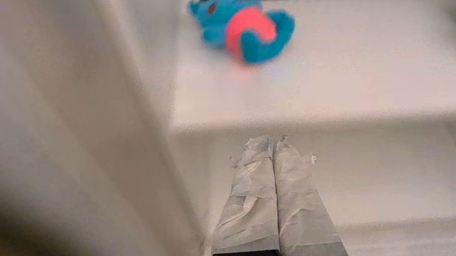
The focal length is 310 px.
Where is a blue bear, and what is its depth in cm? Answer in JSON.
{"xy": [252, 31], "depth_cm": 48.0}
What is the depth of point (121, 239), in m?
0.451
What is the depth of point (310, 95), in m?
0.469
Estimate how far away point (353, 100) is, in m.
0.459
